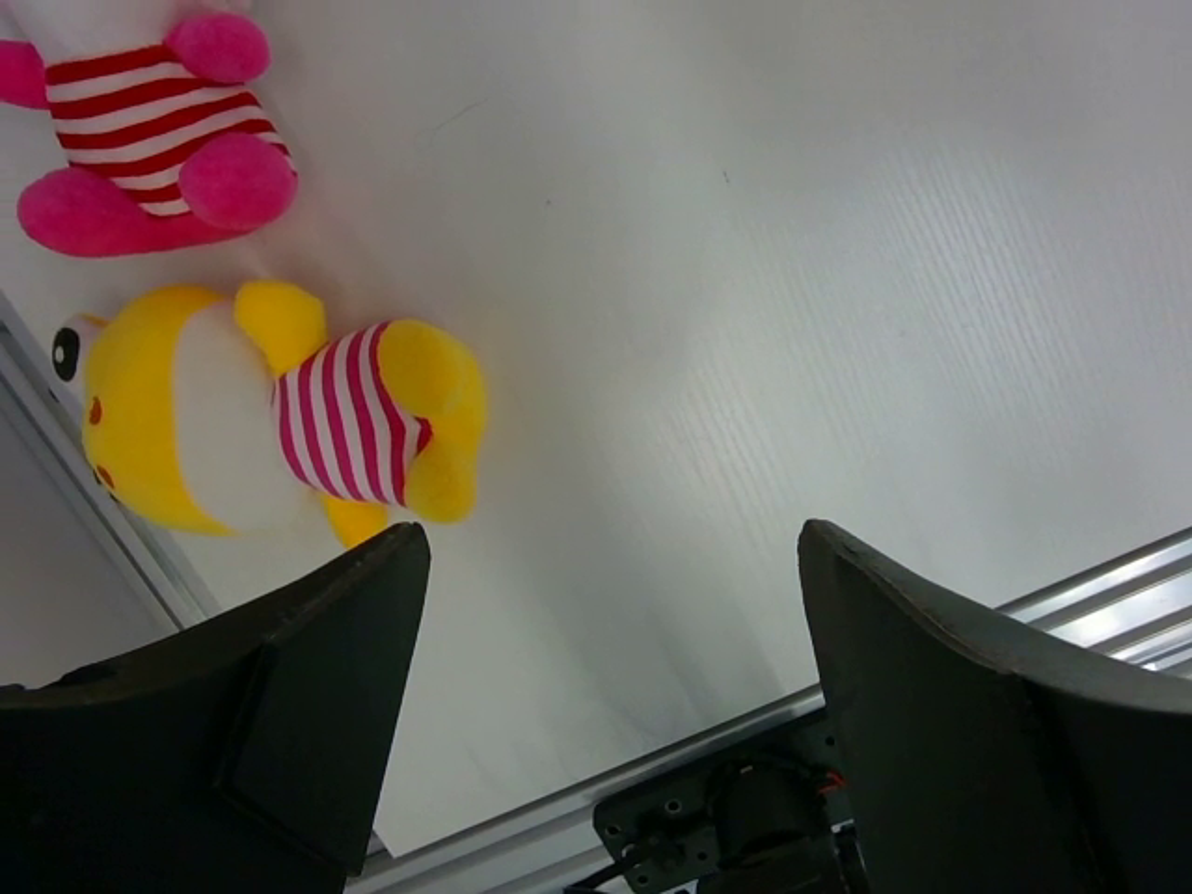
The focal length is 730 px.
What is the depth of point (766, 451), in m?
0.381
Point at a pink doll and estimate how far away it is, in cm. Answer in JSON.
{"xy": [176, 153], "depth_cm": 29.2}
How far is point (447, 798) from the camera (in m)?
0.439
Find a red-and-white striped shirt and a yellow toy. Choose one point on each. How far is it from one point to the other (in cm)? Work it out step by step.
Red-and-white striped shirt: at (135, 112), depth ~ 28.1 cm
Yellow toy: at (226, 410), depth ~ 30.5 cm
Gap in the image plane ~ 11.8 cm
Depth gap = 30.5 - 28.1 = 2.4 cm
Straight-line distance = sqrt(gap in the image plane**2 + depth gap**2) = sqrt(11.8**2 + 2.4**2) = 12.0 cm
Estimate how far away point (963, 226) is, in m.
0.350
